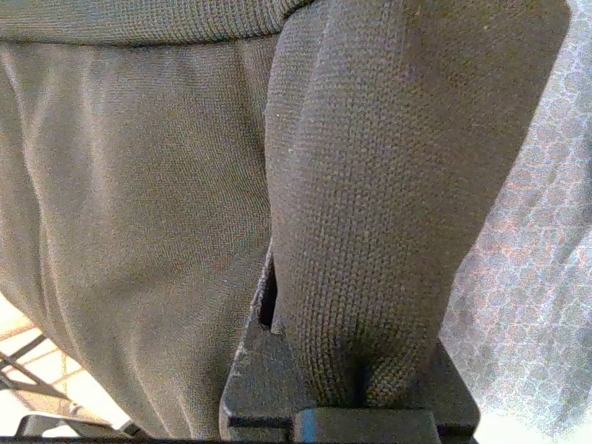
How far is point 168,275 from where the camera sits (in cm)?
15.3

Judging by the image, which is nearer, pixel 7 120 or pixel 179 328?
pixel 179 328

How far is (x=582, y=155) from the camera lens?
0.132 metres

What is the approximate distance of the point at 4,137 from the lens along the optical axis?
21.2 centimetres

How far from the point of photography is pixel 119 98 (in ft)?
0.513

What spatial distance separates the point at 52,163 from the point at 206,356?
4.63 inches

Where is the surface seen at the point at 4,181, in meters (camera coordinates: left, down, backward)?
(0.166, -0.023, -0.219)

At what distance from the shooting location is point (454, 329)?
16.3cm

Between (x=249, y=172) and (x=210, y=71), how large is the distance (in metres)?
0.040

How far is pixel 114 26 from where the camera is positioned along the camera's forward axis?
152 mm

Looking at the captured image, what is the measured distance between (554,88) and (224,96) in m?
0.112

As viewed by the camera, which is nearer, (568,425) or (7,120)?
(568,425)

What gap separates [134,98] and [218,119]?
0.038 meters

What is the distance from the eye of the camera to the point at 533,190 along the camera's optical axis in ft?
0.466

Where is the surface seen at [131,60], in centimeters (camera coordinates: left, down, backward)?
(6.7, -6.6, -15.9)

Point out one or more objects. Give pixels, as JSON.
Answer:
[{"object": "garment", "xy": [374, 185]}]

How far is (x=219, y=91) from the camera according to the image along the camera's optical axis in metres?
0.144
